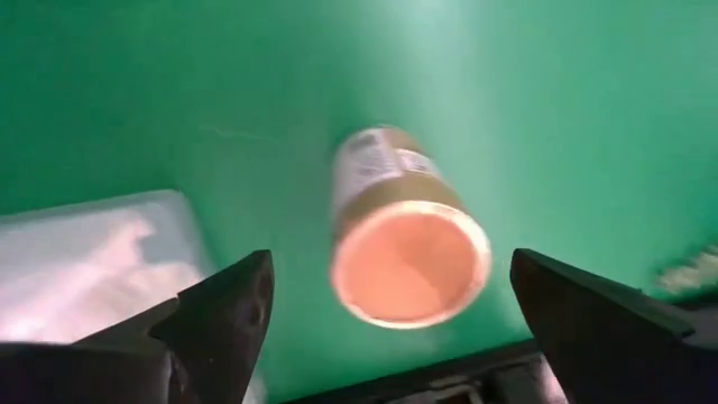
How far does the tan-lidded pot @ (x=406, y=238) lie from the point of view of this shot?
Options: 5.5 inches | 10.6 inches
5.5 inches
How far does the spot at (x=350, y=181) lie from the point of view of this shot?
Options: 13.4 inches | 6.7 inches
6.7 inches
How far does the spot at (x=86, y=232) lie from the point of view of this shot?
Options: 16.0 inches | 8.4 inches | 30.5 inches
8.4 inches
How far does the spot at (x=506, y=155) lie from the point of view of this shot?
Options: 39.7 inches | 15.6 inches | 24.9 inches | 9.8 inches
9.8 inches
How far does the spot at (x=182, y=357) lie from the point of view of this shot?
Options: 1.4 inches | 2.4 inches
2.4 inches
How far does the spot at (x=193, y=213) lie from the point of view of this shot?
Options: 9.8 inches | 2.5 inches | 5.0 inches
9.8 inches
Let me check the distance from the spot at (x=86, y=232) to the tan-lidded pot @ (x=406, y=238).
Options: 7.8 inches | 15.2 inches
7.8 inches
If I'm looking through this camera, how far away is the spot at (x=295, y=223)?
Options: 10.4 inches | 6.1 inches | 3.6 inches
10.4 inches
